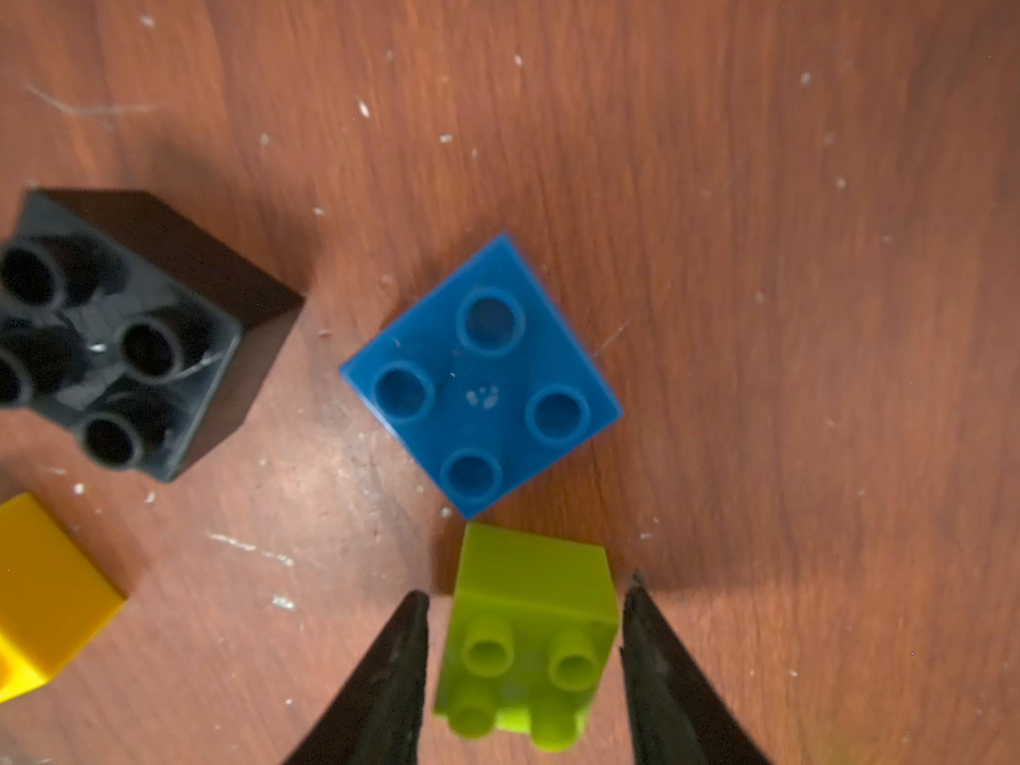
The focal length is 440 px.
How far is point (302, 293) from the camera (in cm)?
7.7
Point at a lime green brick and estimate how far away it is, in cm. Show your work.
Location: (532, 633)
Opposite edges: (449, 627), (609, 654)
Span in pixels = sqrt((609 - 449)**2 + (654 - 627)**2) = 162 px
True span ~ 2.9 cm
Depth = focal length * true span / span in pixels = 440 * 2.9 / 162 = 7.9 cm
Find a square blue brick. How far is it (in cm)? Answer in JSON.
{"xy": [481, 377], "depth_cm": 7.0}
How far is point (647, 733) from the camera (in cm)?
6.3
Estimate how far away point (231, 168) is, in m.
0.071
